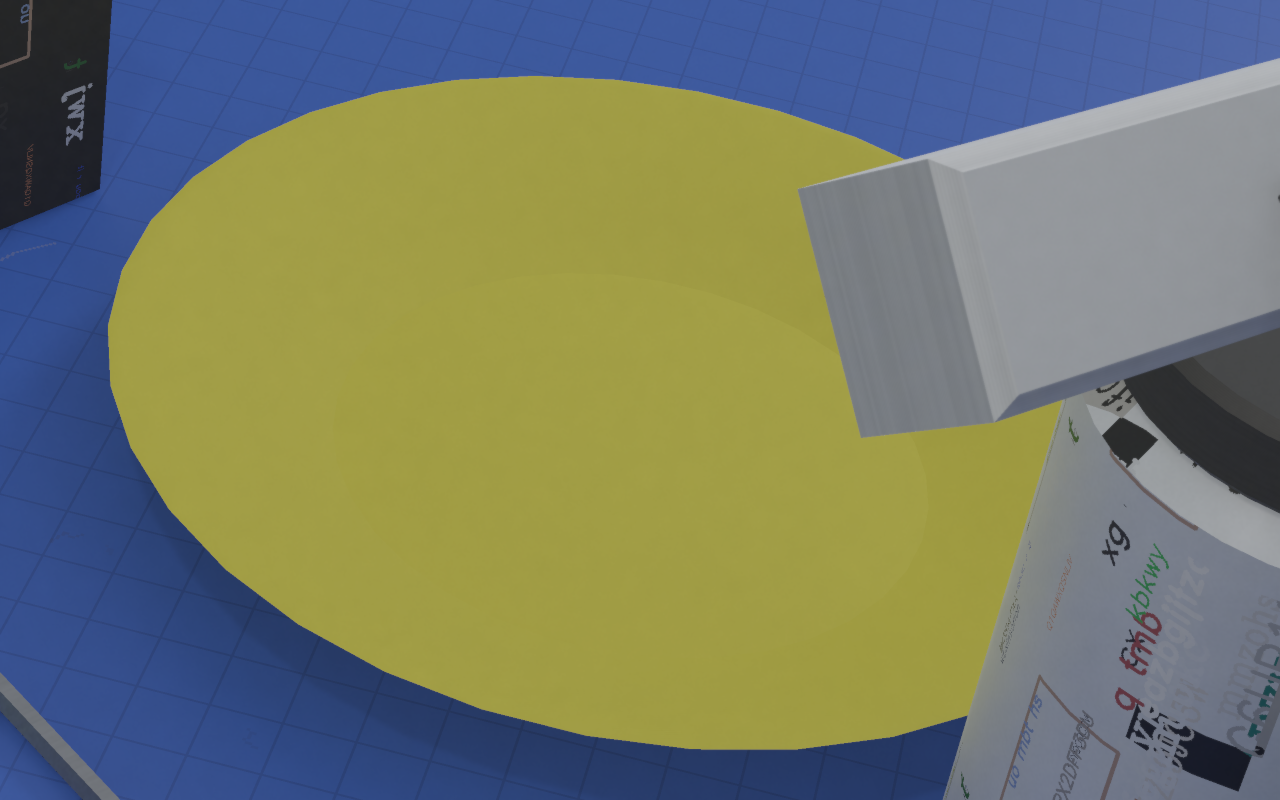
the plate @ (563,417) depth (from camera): 26.0 in.
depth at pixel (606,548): 24.8 in.
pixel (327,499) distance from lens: 24.6 in.
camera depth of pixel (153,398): 24.2 in.
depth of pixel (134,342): 24.6 in.
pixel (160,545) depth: 24.3 in.
